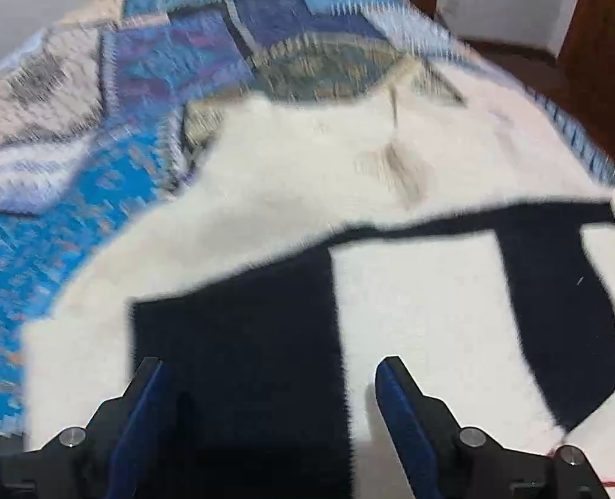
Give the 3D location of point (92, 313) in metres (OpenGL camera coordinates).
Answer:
(-0.118, -0.035, -0.177)

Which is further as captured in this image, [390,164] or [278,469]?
[390,164]

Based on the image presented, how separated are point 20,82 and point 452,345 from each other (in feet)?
2.044

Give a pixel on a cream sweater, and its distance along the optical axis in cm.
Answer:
(284, 218), 19.0 cm

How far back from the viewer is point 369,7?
1.706 ft

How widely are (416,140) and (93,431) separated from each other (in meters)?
0.219

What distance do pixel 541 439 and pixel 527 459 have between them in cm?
9.2

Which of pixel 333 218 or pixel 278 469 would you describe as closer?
pixel 278 469

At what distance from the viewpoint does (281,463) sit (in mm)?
123

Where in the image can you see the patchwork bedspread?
(62, 218)

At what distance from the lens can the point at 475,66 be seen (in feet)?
1.472

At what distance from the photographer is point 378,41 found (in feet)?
1.528

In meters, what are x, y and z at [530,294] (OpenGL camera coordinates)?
(0.129, -0.024, -0.183)

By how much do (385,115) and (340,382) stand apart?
0.171 metres

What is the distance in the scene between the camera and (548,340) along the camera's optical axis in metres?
0.169

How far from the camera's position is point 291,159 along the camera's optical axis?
0.665 feet

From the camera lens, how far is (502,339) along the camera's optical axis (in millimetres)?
164

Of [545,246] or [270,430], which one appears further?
[545,246]

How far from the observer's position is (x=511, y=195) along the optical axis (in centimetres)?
21.6
